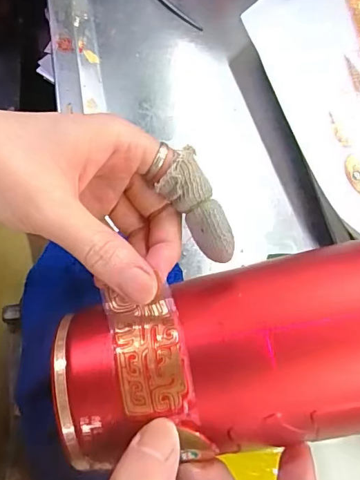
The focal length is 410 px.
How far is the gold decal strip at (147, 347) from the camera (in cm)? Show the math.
Endpoints: (161, 288), (186, 421)
Actual size ≈ 6.1 cm
Size in pixels = √((186 − 161)² + (421 − 288)²) = 135 px
Distance from the camera = focal length × actual size ÷ size in pixels = 410 × 6.1 ÷ 135 = 18.5 cm
